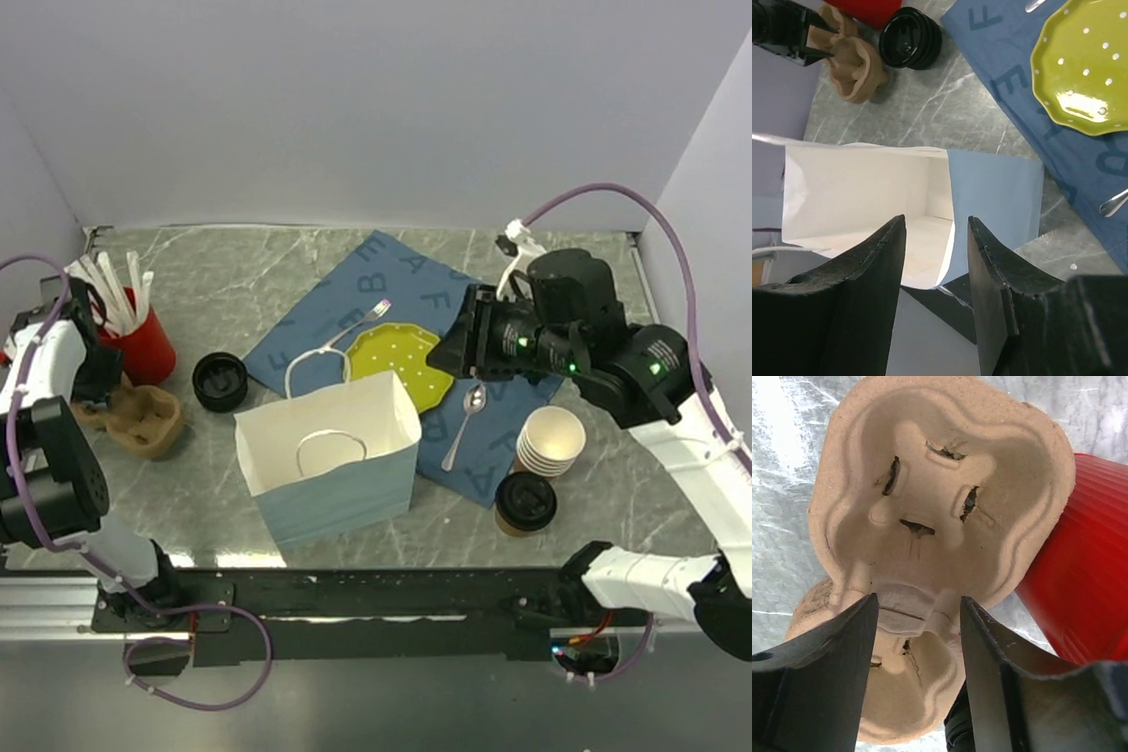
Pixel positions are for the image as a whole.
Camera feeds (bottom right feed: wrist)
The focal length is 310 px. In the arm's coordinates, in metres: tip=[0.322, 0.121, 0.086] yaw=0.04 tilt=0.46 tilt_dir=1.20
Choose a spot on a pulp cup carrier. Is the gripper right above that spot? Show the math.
Pulp cup carrier: pixel (938, 493)
Spot straight below the gripper: (915, 595)
Error right in the picture ≈ 0.018 m
Error up in the picture ≈ 0.043 m
Picture right, in the arm's axes = (cos(yaw), sin(yaw)) = (cos(0.04), sin(0.04)) = (0.999, 0.040)
Picture up, in the arm's axes = (-sin(yaw), cos(yaw)) = (-0.040, 0.999)
Move = error right × picture right + error up × picture up = 0.018 × (0.999, 0.040) + 0.043 × (-0.040, 0.999) = (0.016, 0.044) m
Goal = tip + move = (0.322, 0.121) + (0.016, 0.044) = (0.338, 0.165) m
Length of the move = √(0.016² + 0.044²) = 0.047 m
Lined up (within 0.02 m)? 0.047 ≥ 0.02, so no
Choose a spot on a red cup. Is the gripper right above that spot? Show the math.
Red cup: pixel (1119, 564)
Spot straight below the gripper: (915, 595)
Error right in the picture ≈ 0.067 m
Error up in the picture ≈ 0.034 m
Picture right, in the arm's axes = (cos(yaw), sin(yaw)) = (cos(0.04), sin(0.04)) = (0.999, 0.040)
Picture up, in the arm's axes = (-sin(yaw), cos(yaw)) = (-0.040, 0.999)
Move = error right × picture right + error up × picture up = 0.067 × (0.999, 0.040) + 0.034 × (-0.040, 0.999) = (0.066, 0.037) m
Goal = tip + move = (0.322, 0.121) + (0.066, 0.037) = (0.388, 0.158) m
Length of the move = √(0.066² + 0.037²) = 0.076 m
Lined up (within 0.02 m)? 0.076 ≥ 0.02, so no
